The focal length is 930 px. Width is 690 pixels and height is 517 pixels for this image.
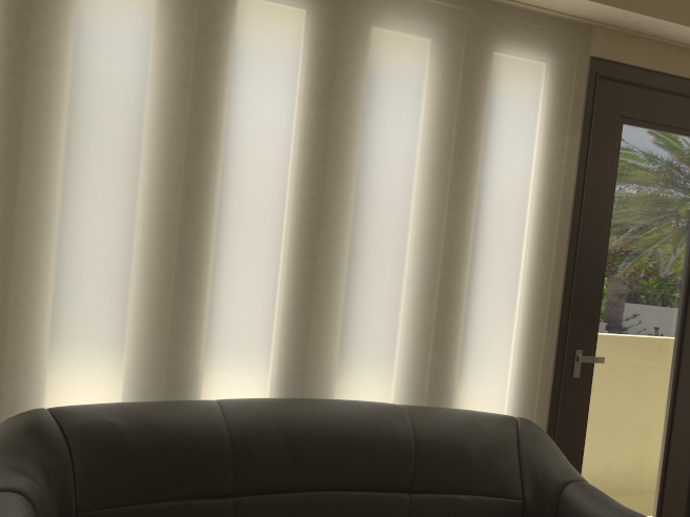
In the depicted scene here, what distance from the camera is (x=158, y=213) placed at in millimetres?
3472

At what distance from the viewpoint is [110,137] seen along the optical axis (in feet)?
11.2

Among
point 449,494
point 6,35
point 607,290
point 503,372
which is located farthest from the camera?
point 607,290

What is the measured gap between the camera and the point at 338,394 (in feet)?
12.4

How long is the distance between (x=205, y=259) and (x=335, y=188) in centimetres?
58

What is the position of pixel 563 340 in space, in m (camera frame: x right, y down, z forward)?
(0.99, 0.38, 4.18)

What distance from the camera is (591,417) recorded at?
433 cm

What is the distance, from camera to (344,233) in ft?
12.3

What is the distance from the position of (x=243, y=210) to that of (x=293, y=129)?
370 millimetres

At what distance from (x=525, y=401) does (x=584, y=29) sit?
1.67m

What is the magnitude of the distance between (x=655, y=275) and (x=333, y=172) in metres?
1.75

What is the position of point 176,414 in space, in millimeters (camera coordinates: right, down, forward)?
(-576, 536, 3223)

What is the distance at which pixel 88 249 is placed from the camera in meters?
3.39

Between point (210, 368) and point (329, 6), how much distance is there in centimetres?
146

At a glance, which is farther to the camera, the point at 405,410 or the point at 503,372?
the point at 503,372

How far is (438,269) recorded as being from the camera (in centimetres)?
390

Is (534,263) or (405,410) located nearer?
(405,410)

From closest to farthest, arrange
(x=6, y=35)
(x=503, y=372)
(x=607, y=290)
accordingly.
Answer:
(x=6, y=35) < (x=503, y=372) < (x=607, y=290)

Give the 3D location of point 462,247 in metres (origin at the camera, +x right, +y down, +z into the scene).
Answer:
(0.50, -0.05, 3.94)

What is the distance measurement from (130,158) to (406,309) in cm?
124

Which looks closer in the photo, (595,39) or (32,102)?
(32,102)

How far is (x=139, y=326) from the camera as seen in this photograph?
3467 mm

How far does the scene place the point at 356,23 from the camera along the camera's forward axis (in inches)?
146
